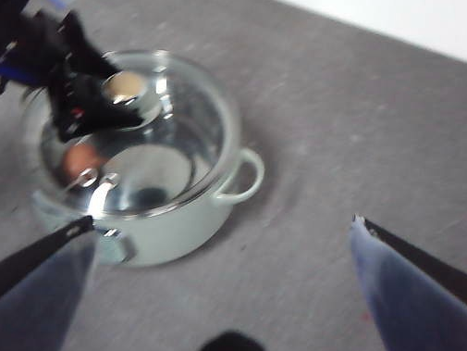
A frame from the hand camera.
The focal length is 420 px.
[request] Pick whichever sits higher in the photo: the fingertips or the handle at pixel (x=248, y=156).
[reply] The handle at pixel (x=248, y=156) is higher in the photo.
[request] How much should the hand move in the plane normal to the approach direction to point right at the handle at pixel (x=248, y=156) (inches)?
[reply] The sideways and vertical offset from the gripper's axis to the handle at pixel (x=248, y=156) is 1.0in to the right and 4.2in down.
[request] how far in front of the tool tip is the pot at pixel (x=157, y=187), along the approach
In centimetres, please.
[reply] 36.1cm.
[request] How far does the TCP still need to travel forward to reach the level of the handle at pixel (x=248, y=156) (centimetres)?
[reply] Around 31.1cm to go.
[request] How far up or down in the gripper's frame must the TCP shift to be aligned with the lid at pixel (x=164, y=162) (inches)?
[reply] The TCP, moving up or down in the gripper frame to center on the lid at pixel (x=164, y=162), needs to go 6.0in down.
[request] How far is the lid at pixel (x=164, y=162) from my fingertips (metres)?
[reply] It's 0.432m.
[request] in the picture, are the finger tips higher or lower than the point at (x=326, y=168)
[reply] The finger tips are lower in the picture.
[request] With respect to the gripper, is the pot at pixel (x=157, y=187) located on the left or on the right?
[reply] Easy: left.
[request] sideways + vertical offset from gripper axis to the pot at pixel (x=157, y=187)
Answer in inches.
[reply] To line the gripper up with the pot at pixel (x=157, y=187) in its own frame, it should move 3.4in to the left and 6.7in down.
